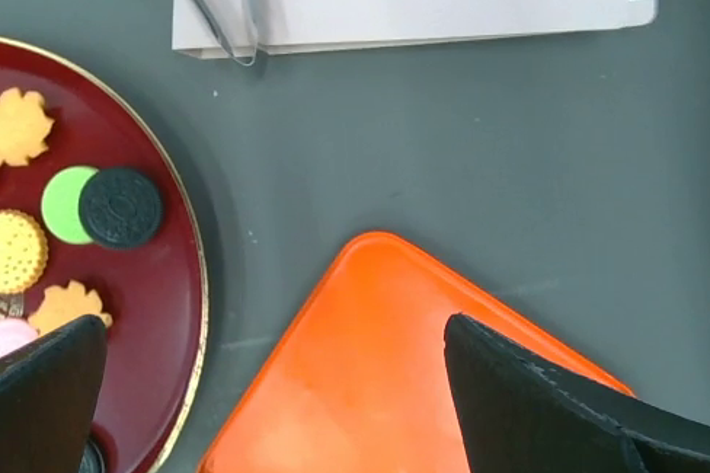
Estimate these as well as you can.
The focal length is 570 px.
In an image editor, if I drag the gripper horizontally until it overlaps the black cookie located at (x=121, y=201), which direction, right or left, do I drag?
=> Left.
Answer false or true: in the wrist camera view, the gripper is to the left of the black cookie.
=> False.
